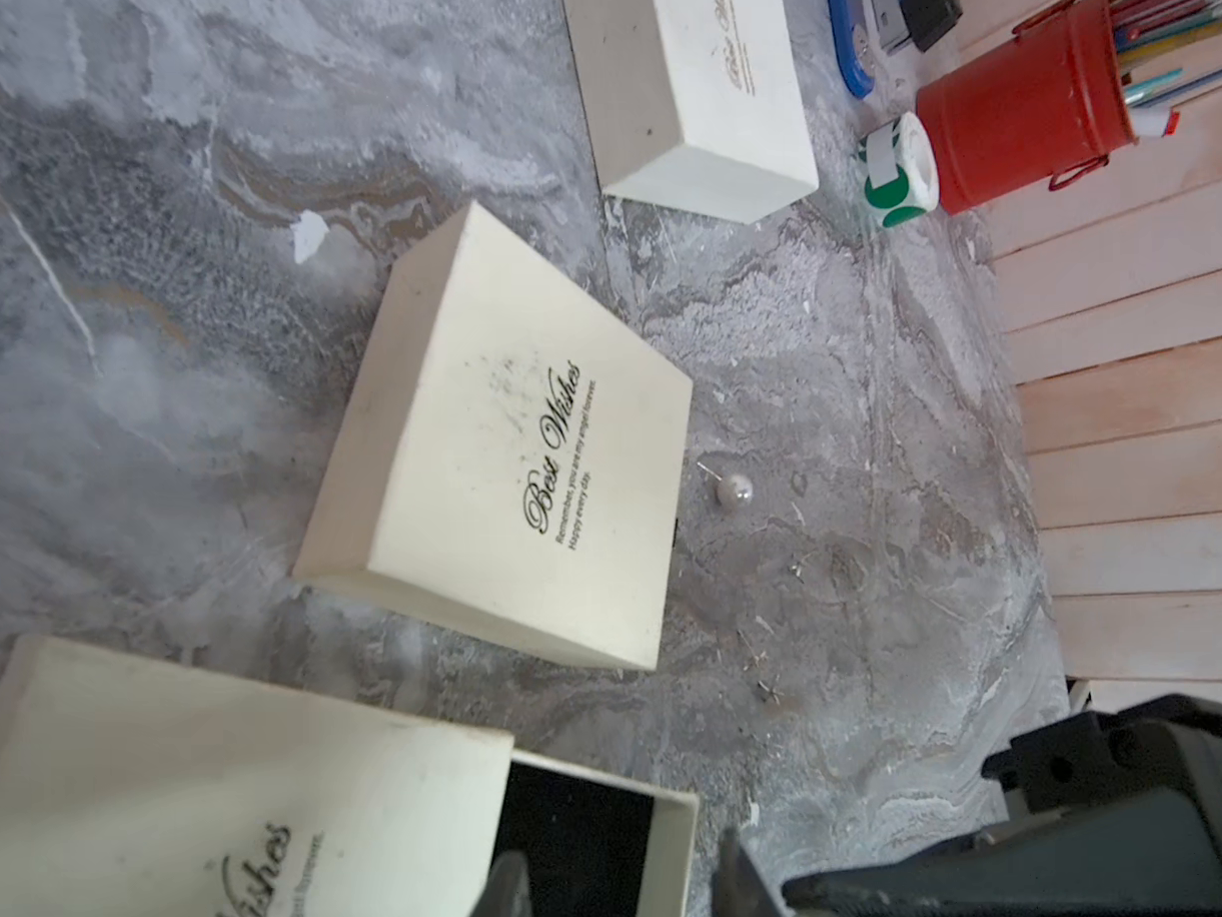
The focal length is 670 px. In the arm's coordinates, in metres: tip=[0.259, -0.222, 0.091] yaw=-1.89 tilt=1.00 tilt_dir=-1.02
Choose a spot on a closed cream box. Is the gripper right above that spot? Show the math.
Closed cream box: at (501, 441)
Going straight down, the gripper lands at: (462, 827)
Error right in the image ≈ 0.005 m
Error up in the image ≈ 0.069 m
Image right, in the arm's axes = (cos(yaw), sin(yaw)) = (cos(-1.89), sin(-1.89)) = (-0.314, -0.949)
Image up, in the arm's axes = (-sin(yaw), cos(yaw)) = (0.949, -0.314)
Move = error right × image right + error up × image up = 0.005 × (-0.314, -0.949) + 0.069 × (0.949, -0.314) = (0.064, -0.026) m
Target = tip + move = (0.259, -0.222) + (0.064, -0.026) = (0.323, -0.248) m
Length of the move = √(0.064² + (-0.026)²) = 0.069 m
Lined up (within 0.02 m)? 0.069 ≥ 0.02, so no
